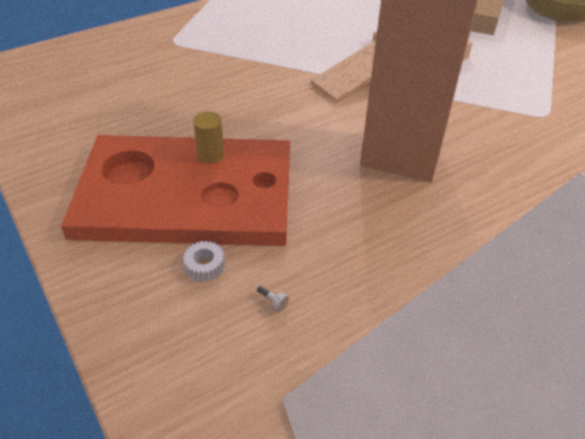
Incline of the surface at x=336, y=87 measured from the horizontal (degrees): 11
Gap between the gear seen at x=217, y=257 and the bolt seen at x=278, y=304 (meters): 0.035
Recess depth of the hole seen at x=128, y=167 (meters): 0.014
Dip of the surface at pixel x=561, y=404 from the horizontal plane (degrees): 43
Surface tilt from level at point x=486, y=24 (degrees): 90
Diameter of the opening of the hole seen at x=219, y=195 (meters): 0.032
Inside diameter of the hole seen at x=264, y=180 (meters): 0.021
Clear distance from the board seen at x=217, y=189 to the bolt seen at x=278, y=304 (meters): 0.047
